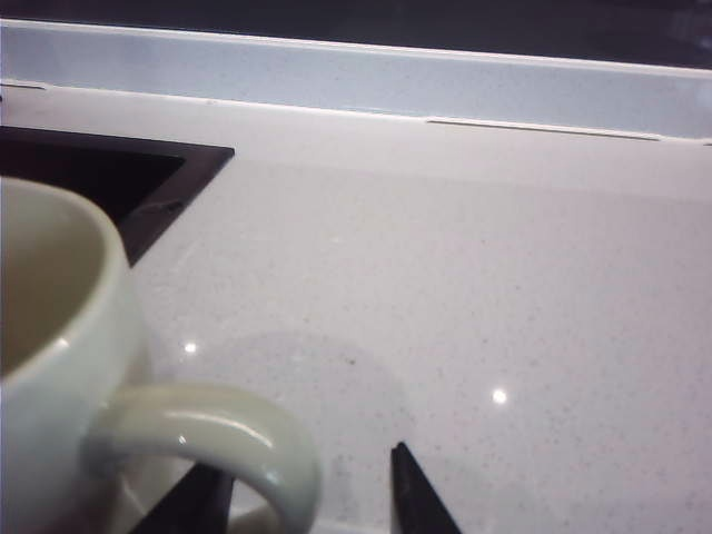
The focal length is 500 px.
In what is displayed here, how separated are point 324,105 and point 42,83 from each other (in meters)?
0.266

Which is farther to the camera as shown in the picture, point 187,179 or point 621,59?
point 621,59

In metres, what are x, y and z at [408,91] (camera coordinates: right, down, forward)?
(0.040, -0.148, 0.433)

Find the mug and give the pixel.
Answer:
(67, 368)

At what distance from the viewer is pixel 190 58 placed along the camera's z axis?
441 mm

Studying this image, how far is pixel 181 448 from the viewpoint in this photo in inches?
3.25

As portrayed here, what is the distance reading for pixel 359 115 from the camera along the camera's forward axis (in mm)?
448

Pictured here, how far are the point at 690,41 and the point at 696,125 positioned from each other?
67 millimetres

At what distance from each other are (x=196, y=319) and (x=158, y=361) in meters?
0.026

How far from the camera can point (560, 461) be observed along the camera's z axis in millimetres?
169

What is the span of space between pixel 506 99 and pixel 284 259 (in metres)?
0.269

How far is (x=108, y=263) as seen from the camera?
10.1 cm

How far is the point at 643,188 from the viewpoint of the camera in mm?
350

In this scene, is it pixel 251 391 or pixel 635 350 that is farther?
pixel 635 350

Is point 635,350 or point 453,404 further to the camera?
point 635,350

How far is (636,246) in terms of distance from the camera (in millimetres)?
285

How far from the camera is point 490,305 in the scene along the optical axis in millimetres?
235

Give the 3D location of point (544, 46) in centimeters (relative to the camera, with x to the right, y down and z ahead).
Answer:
(15.1, -18.2, 42.1)
